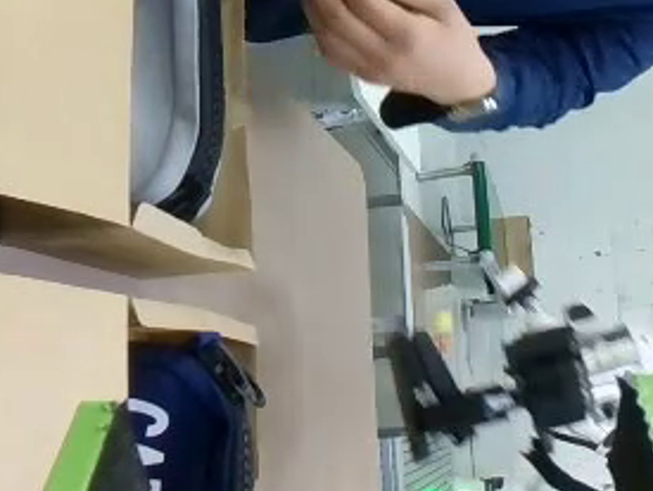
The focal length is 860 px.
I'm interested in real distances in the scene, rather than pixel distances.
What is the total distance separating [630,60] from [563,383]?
328 mm

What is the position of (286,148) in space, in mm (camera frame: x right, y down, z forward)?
(-45, -106, 937)

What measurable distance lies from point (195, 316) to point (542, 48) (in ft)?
1.513

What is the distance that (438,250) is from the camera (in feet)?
7.984

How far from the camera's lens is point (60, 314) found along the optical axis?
1.230 ft

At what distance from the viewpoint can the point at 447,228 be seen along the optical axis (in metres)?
2.640

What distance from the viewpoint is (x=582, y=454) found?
2.426ft

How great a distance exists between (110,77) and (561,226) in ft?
11.097

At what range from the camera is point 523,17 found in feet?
2.654

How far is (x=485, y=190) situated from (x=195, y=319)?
1765 millimetres

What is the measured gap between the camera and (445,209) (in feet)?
8.617

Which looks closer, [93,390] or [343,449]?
[93,390]

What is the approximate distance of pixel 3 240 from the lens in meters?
0.458

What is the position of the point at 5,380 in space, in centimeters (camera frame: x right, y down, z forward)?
(-13.5, 5.8, 34.4)

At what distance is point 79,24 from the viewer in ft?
1.319

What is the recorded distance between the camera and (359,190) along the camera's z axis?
49.37 inches

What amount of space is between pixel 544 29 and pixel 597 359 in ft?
1.079

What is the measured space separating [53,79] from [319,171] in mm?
691

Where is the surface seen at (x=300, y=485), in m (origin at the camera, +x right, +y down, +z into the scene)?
(-0.029, 0.257, 0.897)
